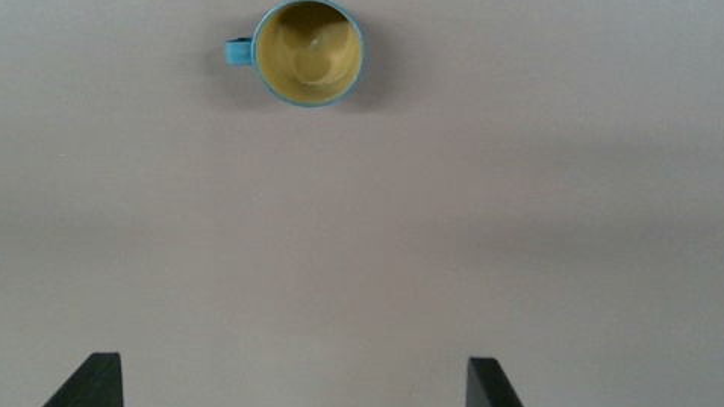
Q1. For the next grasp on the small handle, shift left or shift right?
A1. left

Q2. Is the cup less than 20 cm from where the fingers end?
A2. no

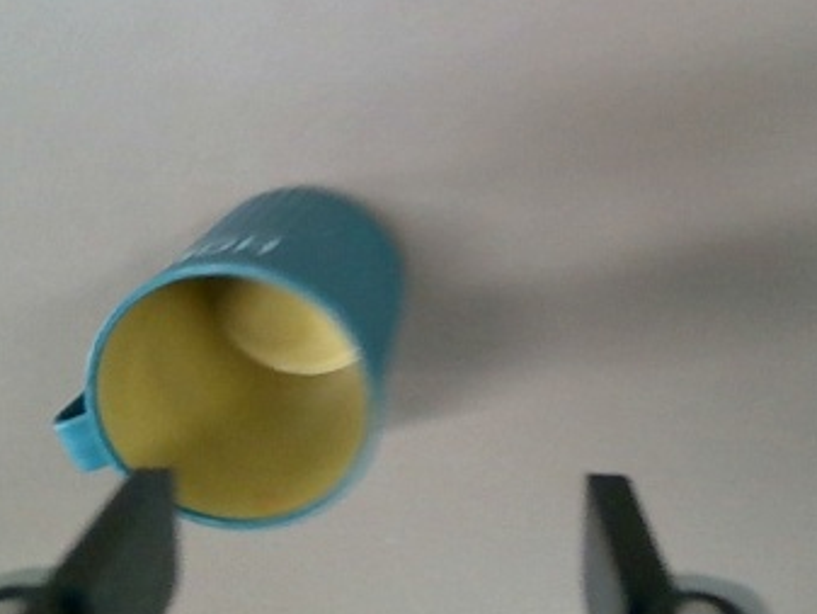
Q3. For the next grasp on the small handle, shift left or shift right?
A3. left

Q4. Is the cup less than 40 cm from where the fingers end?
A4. yes

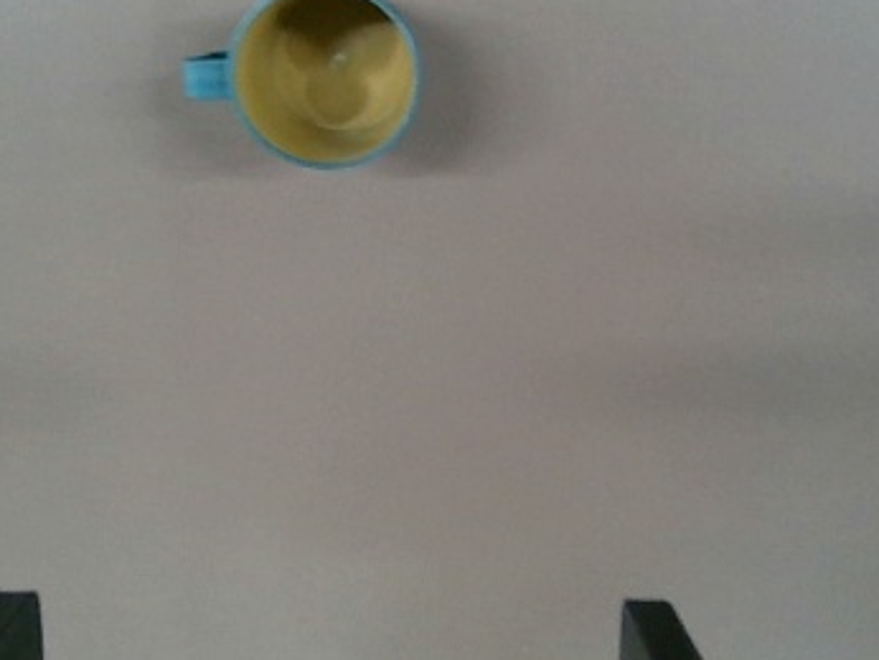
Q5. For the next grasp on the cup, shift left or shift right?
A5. left

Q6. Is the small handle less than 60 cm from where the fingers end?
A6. yes

